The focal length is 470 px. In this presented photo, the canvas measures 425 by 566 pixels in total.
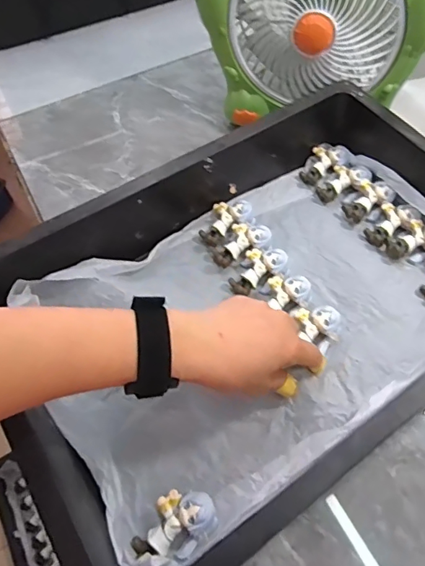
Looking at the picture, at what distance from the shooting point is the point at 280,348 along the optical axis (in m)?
0.345

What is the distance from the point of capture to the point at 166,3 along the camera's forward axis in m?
0.765

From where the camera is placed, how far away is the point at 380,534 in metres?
0.361

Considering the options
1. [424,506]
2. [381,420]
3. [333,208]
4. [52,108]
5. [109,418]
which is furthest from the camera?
[52,108]

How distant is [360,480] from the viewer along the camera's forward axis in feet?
1.259

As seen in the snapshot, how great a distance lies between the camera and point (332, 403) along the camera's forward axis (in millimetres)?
400

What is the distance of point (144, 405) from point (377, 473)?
209mm

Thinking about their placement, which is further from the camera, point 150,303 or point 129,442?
point 129,442

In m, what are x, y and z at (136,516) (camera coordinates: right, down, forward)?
(-0.057, 0.181, 0.380)

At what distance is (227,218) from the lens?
50.0 cm

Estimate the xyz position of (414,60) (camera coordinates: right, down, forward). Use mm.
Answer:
(215, -236, 474)

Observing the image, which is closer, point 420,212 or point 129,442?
point 129,442

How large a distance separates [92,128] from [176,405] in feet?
1.286

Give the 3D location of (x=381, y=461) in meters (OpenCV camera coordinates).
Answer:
(0.143, 0.151, 0.389)

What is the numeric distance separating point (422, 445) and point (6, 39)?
80.8cm

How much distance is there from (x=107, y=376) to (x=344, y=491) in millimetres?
219

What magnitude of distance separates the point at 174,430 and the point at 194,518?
81 millimetres

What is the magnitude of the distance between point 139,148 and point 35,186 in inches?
5.33

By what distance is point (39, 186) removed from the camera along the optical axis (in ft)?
1.989

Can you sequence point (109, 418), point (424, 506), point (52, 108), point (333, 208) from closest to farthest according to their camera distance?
point (424, 506), point (109, 418), point (333, 208), point (52, 108)

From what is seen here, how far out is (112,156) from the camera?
1.982 ft

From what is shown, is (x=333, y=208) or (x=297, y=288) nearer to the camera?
(x=297, y=288)

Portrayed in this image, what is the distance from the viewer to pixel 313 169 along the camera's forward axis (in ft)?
1.734
